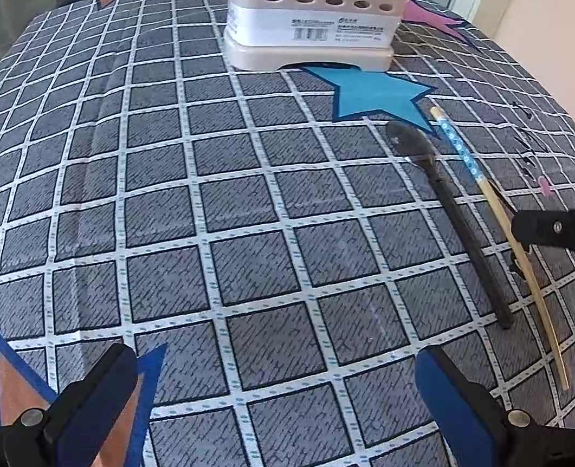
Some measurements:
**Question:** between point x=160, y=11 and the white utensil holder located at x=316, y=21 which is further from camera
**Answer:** Point x=160, y=11

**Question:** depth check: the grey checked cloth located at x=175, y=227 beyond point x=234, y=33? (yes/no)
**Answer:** No

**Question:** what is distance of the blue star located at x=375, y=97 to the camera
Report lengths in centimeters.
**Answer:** 25.3 centimeters

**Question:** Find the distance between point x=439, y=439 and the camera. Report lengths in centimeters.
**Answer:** 12.0 centimeters

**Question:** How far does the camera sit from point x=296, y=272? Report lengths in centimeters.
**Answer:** 16.0 centimeters

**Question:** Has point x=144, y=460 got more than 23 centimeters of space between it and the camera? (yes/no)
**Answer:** No

